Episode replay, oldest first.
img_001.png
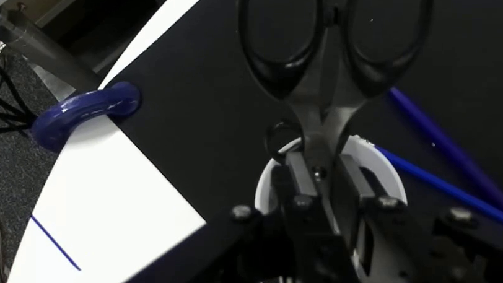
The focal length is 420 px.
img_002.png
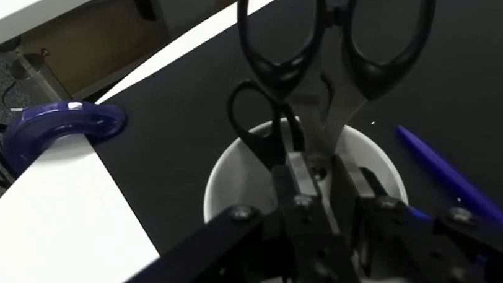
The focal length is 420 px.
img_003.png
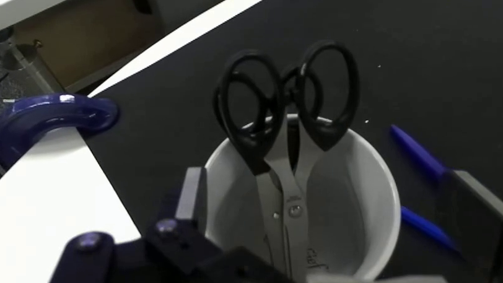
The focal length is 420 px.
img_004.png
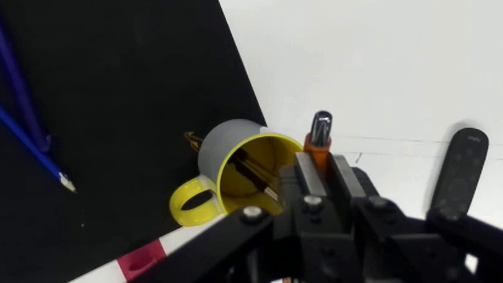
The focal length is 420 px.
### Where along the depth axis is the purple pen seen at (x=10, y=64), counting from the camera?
34.6 centimeters.

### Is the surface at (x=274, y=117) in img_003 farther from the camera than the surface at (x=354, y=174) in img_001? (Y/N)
Y.

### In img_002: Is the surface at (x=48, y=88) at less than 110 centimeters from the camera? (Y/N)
Y.

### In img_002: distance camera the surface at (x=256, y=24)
38.6 centimeters.

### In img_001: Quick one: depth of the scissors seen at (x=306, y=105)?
15.9 centimeters.

